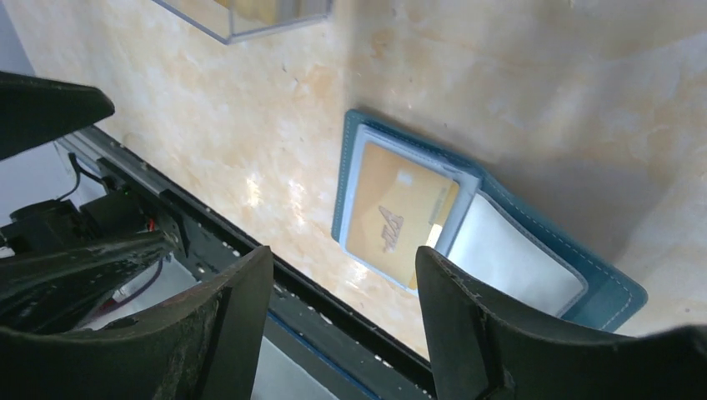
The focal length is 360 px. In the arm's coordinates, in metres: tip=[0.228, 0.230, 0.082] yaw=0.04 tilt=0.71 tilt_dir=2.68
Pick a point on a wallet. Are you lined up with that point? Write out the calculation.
Wallet: pixel (420, 197)
Going straight down, the gripper lands at: (412, 195)
Offset right in the picture ≈ 0.005 m
Offset up in the picture ≈ 0.001 m
Picture right, in the arm's axes = (cos(yaw), sin(yaw)) = (cos(0.04), sin(0.04)) = (0.999, 0.040)
Picture up, in the arm's axes = (-sin(yaw), cos(yaw)) = (-0.040, 0.999)
Move = offset right * picture right + offset up * picture up = 0.005 * (0.999, 0.040) + 0.001 * (-0.040, 0.999) = (0.005, 0.001) m
Target = tip + move = (0.228, 0.230) + (0.005, 0.001) = (0.233, 0.231) m
Distance to move = sqrt(0.005^2 + 0.001^2) = 0.005 m
Lined up (within 0.02 m)? 0.005 < 0.02, so yes
